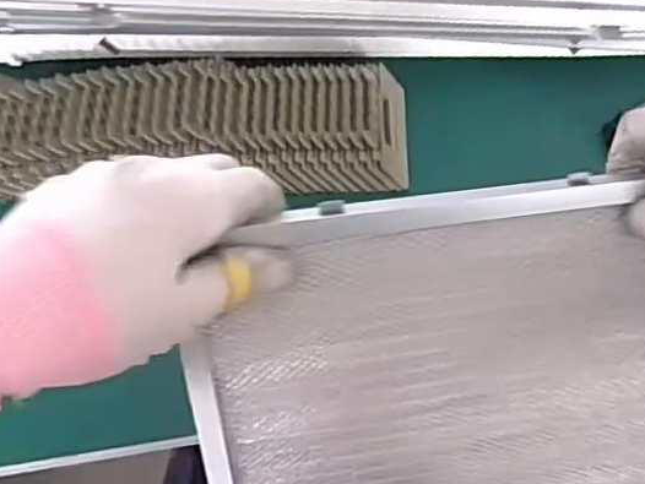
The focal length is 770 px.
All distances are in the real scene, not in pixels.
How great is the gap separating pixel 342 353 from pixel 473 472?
0.385 ft

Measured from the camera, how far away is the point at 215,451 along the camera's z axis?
37.7 centimetres

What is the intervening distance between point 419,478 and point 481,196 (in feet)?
0.558

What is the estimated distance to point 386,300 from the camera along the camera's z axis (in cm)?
35.8

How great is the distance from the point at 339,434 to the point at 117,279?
0.555ft

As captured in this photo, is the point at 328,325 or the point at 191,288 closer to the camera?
the point at 191,288

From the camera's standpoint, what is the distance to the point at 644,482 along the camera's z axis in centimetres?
45.0

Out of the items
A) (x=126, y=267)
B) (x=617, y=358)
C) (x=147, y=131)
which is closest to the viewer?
(x=126, y=267)

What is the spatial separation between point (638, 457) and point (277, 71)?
1.119 feet

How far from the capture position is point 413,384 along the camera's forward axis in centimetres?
38.7

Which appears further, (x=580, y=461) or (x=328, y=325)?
(x=580, y=461)

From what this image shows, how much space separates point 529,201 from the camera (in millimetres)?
338

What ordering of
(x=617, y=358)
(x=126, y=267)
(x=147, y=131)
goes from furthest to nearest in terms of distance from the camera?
(x=147, y=131) → (x=617, y=358) → (x=126, y=267)

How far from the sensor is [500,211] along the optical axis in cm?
33.9

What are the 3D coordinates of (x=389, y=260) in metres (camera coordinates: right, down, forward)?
(0.031, 0.008, 0.346)

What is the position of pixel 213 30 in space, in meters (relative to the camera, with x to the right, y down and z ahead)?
(-0.078, -0.155, 0.562)

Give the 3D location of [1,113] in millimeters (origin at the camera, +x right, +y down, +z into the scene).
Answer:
(-224, -91, 555)

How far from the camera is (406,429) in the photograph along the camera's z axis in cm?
40.0

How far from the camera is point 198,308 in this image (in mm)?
292

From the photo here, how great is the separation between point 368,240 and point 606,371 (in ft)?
0.534

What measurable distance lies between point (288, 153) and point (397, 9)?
0.143m

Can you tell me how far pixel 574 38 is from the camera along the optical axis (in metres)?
0.537
